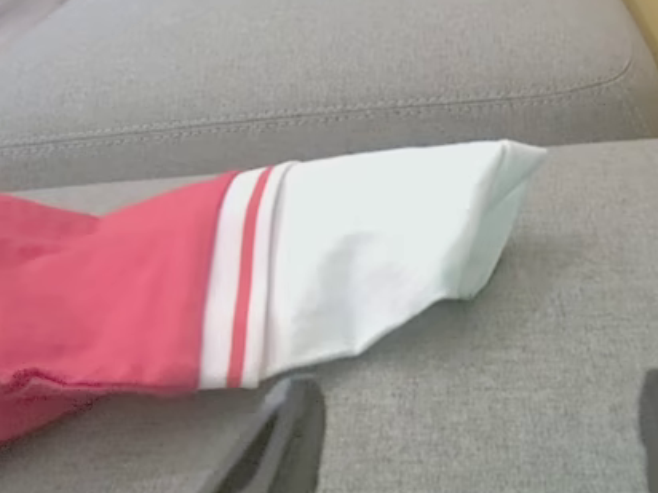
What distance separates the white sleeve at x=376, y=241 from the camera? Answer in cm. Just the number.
22.6
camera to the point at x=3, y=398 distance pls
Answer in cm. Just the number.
20.8
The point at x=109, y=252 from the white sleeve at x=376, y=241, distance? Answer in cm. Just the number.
8.6
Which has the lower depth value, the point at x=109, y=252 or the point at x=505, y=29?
point at x=109, y=252
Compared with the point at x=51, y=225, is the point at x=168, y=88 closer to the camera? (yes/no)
no
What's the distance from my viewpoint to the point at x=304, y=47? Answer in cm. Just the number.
57.9
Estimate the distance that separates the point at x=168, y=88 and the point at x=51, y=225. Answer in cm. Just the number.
31.5
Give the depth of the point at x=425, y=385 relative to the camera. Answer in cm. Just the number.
20.5
